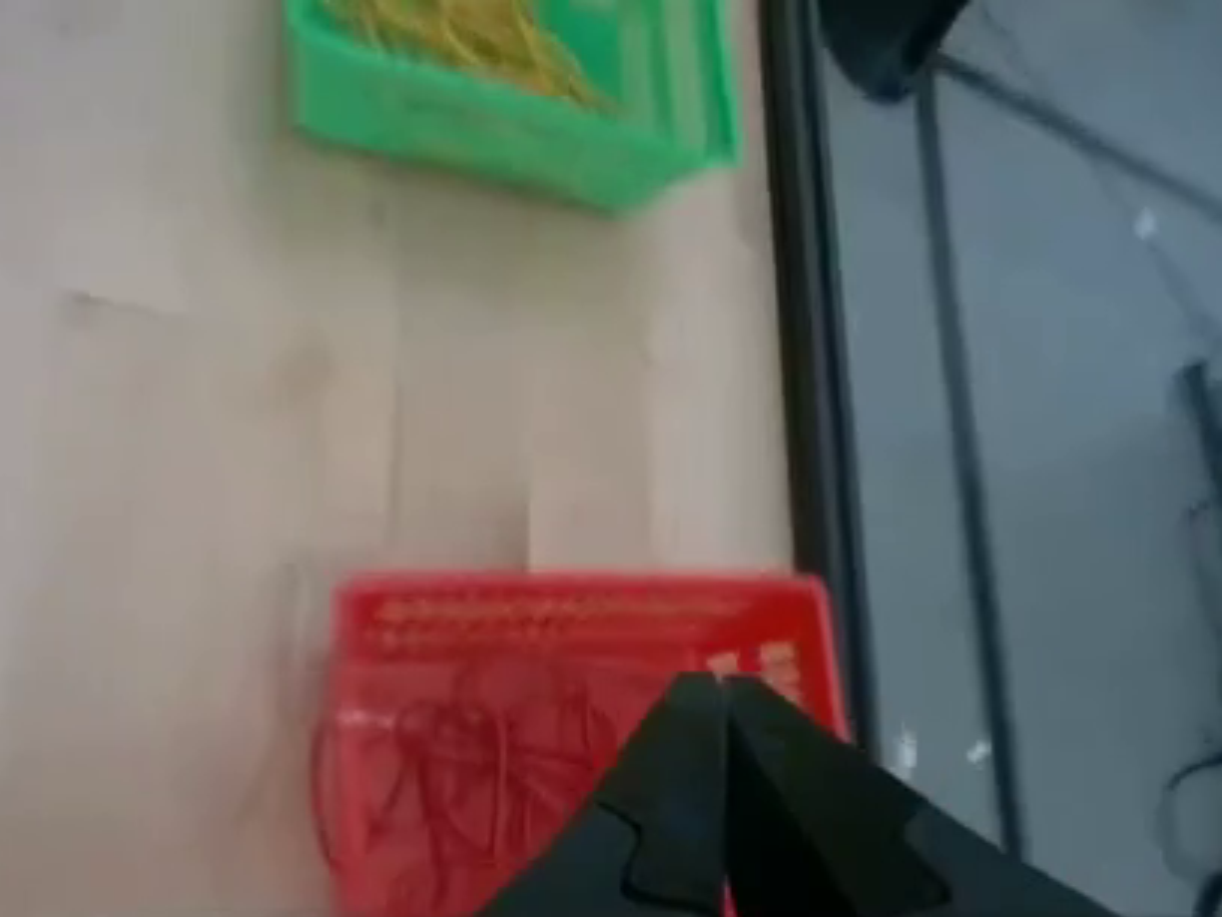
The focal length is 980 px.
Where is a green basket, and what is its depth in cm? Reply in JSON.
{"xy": [399, 106], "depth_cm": 29.2}
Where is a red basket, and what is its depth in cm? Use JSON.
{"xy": [501, 669], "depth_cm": 30.0}
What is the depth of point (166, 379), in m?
0.271
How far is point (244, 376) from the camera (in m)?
0.283
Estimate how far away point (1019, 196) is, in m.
2.076
